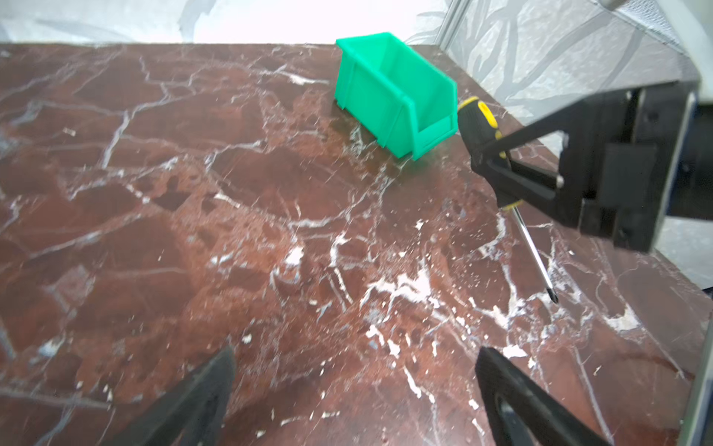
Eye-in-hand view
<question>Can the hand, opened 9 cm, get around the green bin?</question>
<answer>no</answer>
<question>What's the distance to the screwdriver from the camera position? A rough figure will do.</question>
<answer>19 cm</answer>
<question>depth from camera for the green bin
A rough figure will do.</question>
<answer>31 cm</answer>
